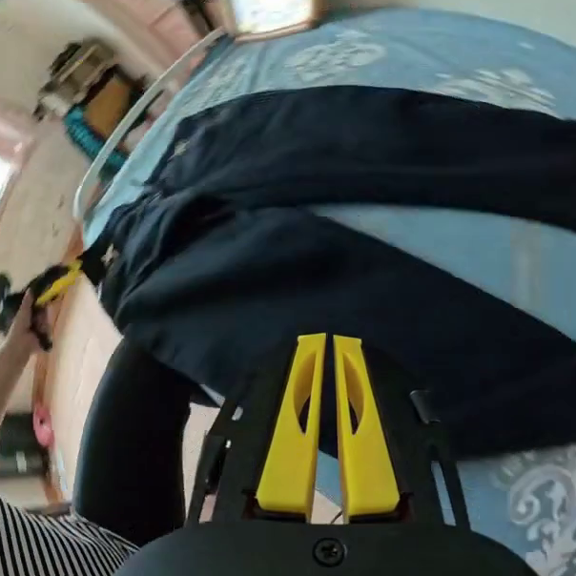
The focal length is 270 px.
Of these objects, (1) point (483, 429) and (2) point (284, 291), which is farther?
(2) point (284, 291)

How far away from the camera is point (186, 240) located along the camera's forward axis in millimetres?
397

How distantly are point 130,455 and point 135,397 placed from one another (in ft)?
0.283

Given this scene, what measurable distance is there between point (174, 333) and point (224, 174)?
244 millimetres

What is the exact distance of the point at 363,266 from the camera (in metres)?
0.259

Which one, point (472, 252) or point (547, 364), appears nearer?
point (547, 364)

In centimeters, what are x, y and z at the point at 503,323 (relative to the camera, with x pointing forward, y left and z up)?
(18.0, -18.3, -2.2)

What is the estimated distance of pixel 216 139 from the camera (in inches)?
18.53

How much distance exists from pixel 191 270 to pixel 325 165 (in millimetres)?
220

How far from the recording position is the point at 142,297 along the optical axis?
0.389 meters

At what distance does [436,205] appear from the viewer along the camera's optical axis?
24.7 cm

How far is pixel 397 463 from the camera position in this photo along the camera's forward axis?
56 millimetres

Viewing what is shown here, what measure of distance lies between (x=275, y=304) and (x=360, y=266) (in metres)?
0.098

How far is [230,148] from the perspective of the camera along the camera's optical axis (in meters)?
0.436

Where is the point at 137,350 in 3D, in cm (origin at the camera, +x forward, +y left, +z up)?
(36.6, 22.8, -8.2)

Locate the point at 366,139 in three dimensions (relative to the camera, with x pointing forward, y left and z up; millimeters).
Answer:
(314, -92, 195)

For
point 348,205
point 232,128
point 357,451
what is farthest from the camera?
point 232,128

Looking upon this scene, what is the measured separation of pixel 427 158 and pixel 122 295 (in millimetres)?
500

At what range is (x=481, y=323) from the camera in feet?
0.621

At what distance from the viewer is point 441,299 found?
21.3 centimetres

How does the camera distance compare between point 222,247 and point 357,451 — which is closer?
point 357,451

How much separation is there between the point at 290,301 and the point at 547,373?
0.257 meters

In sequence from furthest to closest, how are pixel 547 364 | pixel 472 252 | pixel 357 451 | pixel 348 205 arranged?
pixel 348 205 > pixel 472 252 > pixel 547 364 > pixel 357 451
